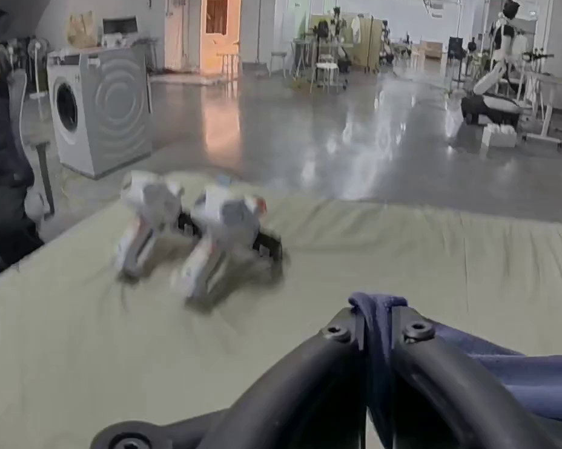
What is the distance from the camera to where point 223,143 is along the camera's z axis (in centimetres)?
293.5

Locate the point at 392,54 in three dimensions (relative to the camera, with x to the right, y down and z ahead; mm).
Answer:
(2061, -3320, 5849)

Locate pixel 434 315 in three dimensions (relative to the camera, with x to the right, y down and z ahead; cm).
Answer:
(25.1, 16.5, 53.9)

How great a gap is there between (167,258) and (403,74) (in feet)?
21.458

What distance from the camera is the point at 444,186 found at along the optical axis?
2092 mm

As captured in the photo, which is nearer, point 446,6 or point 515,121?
point 515,121

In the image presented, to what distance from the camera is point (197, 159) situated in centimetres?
259.1

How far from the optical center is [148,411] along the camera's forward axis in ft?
1.378

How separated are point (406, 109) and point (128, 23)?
5.660 meters

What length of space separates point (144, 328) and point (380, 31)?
674.6 centimetres

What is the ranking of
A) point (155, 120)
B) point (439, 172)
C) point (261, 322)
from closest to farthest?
point (261, 322) → point (439, 172) → point (155, 120)

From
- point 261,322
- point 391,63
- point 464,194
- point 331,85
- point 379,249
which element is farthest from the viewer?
point 391,63

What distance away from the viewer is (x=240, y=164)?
2494 mm

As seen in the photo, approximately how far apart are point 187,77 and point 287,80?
1957 millimetres

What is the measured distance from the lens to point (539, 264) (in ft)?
1.971

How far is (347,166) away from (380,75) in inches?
184.41

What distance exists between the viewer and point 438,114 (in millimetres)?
3831

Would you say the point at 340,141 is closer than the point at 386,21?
Yes

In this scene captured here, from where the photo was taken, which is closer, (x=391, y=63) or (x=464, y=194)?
(x=464, y=194)

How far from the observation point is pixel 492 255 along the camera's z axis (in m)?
0.655

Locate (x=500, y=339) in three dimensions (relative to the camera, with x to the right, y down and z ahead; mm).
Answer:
(338, 205, 464)

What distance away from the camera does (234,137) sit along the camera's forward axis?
3074 millimetres

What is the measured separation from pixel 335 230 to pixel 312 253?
104 millimetres
